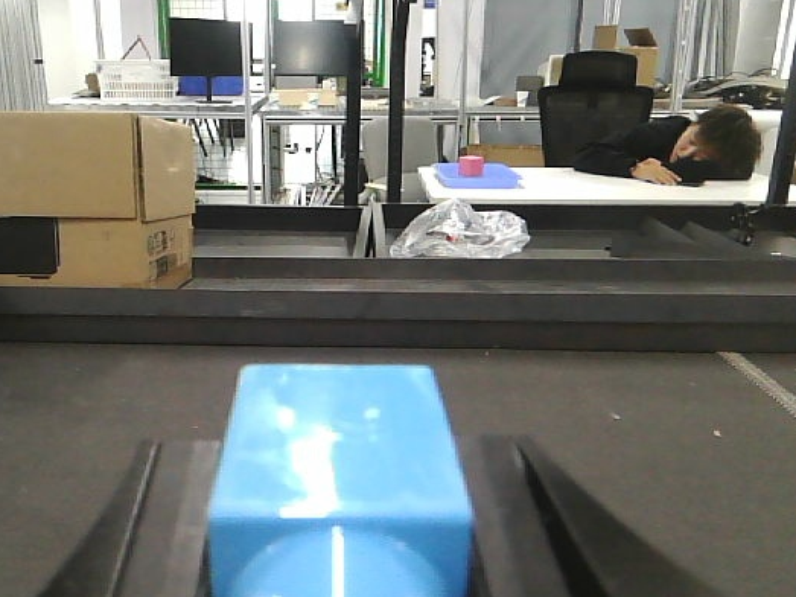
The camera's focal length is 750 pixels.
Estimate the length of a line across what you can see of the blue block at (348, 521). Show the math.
True size ≈ 2.8 cm
Edges: (209, 521), (474, 521)
Size in the image = 474 - 209 = 265 px
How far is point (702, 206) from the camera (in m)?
1.837
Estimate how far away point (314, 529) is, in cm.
8.0
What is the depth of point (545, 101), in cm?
292.6
